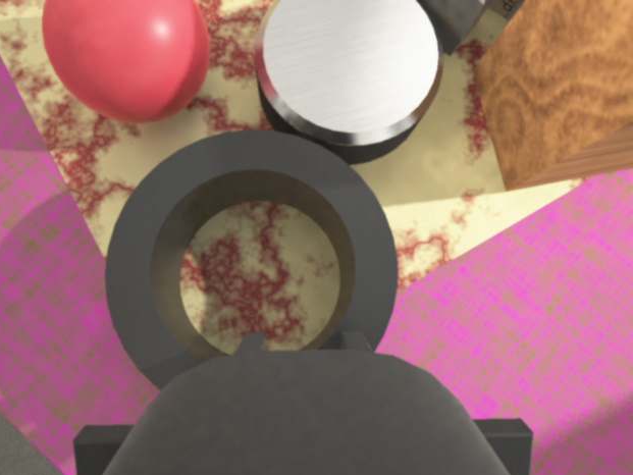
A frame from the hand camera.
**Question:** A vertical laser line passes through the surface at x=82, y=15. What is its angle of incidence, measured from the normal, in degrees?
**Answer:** 23

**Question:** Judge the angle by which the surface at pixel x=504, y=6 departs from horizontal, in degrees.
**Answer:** 90

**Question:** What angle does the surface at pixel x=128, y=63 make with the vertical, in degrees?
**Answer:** 40

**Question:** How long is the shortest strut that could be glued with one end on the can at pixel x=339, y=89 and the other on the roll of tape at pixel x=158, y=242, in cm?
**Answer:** 0.9

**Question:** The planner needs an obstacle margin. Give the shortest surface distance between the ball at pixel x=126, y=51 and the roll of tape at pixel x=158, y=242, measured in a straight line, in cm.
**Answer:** 2.6

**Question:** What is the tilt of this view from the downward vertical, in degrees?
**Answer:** 11

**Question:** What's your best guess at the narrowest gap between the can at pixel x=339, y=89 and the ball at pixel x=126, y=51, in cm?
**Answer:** 2.0

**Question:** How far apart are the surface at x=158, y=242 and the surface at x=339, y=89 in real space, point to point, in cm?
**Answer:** 9.9

